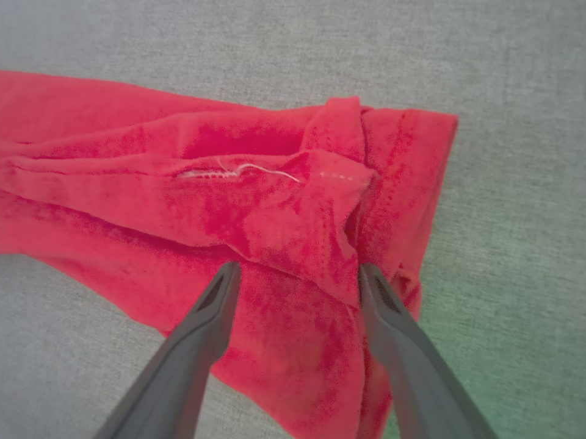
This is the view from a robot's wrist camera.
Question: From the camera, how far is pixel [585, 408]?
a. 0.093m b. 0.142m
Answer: a

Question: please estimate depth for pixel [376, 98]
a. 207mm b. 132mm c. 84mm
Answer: b

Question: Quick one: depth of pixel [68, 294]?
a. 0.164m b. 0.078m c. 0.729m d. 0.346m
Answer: a

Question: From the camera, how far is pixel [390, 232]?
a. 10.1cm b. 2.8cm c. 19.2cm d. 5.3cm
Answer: a

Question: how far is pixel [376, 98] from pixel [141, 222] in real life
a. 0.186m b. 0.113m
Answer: b

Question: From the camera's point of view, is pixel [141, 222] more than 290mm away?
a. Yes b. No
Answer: b

